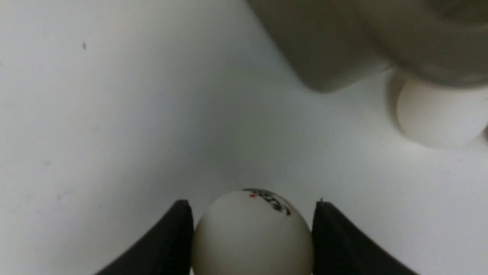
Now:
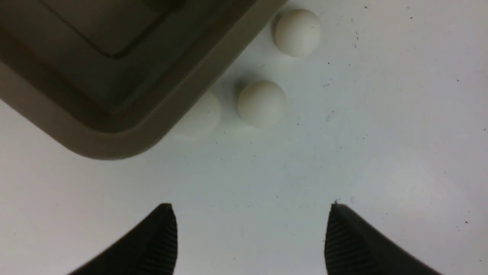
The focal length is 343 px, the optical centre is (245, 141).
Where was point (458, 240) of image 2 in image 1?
out of view
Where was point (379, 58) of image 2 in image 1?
out of view
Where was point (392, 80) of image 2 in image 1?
out of view
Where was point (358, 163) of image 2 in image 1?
out of view
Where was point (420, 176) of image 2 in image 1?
out of view
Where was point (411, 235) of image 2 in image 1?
out of view
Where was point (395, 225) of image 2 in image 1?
out of view
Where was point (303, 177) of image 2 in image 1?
out of view
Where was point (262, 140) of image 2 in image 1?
out of view
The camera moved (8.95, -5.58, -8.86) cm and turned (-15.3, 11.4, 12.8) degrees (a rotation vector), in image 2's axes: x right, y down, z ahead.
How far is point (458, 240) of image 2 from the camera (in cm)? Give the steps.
Match in image 1: out of view, so can't triangulate
Estimated depth ≈ 35.4 cm
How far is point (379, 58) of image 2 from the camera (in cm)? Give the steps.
Match in image 1: out of view, so can't triangulate
Estimated depth ≈ 36.1 cm
